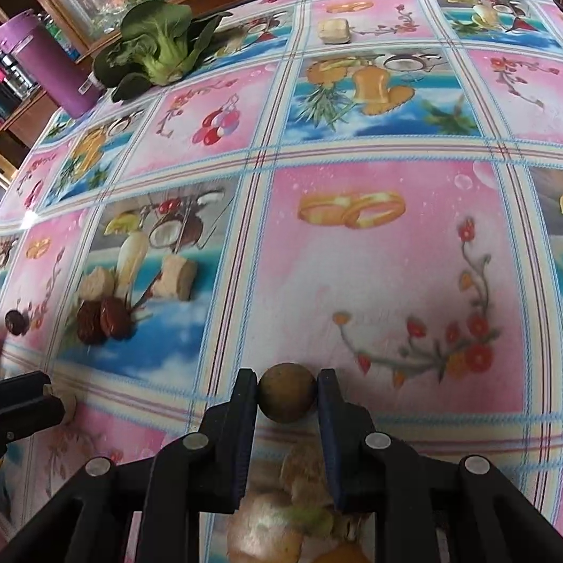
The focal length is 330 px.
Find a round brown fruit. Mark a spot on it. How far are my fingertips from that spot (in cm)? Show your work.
Where the fingertips would meet: pixel (289, 383), depth ~ 12.9 cm
Round brown fruit: pixel (287, 392), depth ~ 11.0 cm
Ahead = object depth - fingertip depth = 11.0 - 12.9 = -1.9 cm
Right of the fingertips ~ -0.1 cm
Down from the fingertips ~ -0.2 cm
Straight-line distance = sqrt(ahead**2 + right**2 + down**2) = sqrt((-1.9)**2 + (-0.1)**2 + (-0.2)**2) = 1.9 cm
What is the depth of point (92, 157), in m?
0.286
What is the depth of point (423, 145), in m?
0.160
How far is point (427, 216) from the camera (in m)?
0.143
